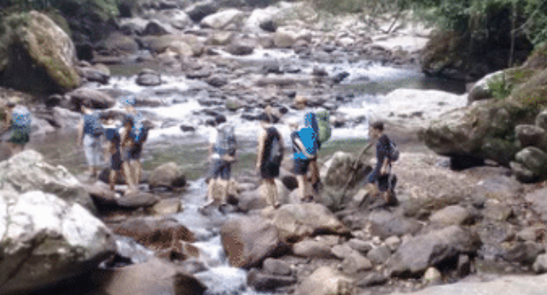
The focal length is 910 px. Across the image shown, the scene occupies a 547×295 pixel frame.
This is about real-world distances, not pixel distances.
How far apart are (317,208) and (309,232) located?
52 cm

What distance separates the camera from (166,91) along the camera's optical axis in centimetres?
2488

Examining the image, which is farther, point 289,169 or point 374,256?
point 289,169

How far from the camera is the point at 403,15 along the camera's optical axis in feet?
84.0

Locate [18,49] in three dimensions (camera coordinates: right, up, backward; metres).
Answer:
(-6.57, 2.53, -23.36)

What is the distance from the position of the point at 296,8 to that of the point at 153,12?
21728 mm

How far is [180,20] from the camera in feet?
137

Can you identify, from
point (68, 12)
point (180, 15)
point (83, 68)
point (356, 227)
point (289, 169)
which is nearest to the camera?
point (356, 227)

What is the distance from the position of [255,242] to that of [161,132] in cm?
924

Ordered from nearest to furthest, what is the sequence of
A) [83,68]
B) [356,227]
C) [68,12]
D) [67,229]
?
[67,229] < [356,227] < [83,68] < [68,12]

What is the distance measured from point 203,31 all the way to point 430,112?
20.8 metres

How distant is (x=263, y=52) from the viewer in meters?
34.2

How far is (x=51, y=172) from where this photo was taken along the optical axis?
11.8 metres

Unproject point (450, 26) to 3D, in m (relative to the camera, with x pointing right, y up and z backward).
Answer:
(4.74, 3.24, -24.42)

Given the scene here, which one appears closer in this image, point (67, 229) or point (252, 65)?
point (67, 229)

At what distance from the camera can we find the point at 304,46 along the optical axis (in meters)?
35.3

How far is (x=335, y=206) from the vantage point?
12969 mm

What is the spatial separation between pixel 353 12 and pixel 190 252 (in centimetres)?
1235

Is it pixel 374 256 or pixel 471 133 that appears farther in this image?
pixel 471 133

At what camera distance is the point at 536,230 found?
435 inches

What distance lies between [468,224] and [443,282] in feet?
5.60

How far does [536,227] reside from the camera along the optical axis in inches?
439

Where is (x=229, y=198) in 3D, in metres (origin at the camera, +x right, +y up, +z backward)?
(-0.65, -0.76, -13.52)
